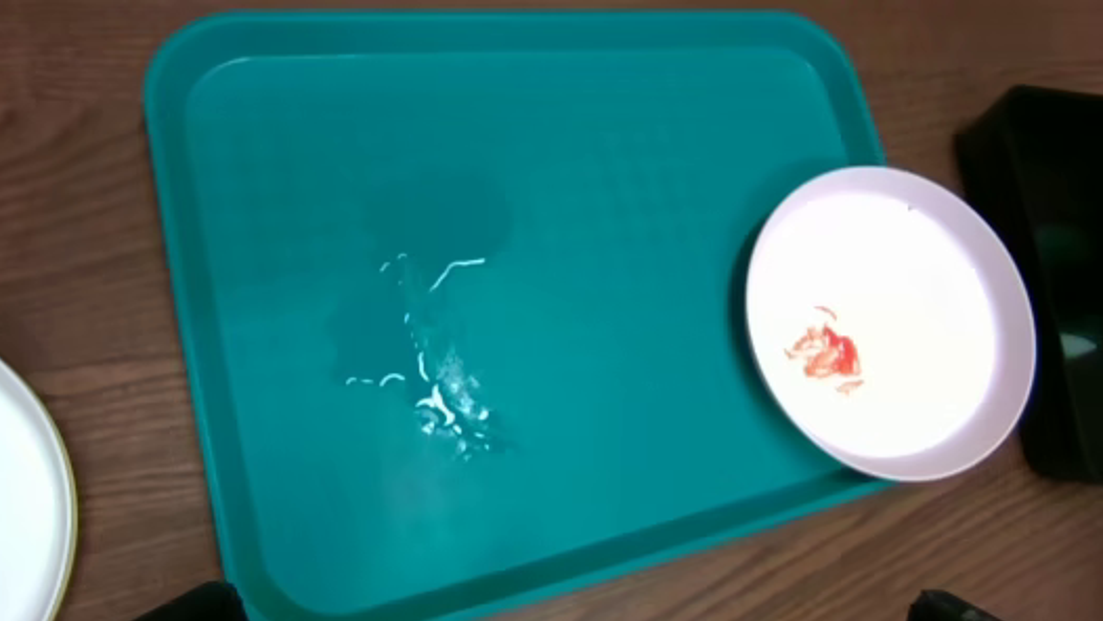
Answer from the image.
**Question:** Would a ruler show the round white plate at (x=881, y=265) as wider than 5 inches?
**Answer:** Yes.

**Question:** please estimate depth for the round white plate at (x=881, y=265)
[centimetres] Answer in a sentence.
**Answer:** The round white plate at (x=881, y=265) appears at a camera distance of 42.0 centimetres.

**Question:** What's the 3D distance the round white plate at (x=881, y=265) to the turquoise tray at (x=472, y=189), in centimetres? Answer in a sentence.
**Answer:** The straight-line distance between the round white plate at (x=881, y=265) and the turquoise tray at (x=472, y=189) is 25.3 centimetres.

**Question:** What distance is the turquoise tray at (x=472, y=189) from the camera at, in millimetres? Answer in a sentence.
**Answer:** The turquoise tray at (x=472, y=189) has a depth from the camera of 358 millimetres.

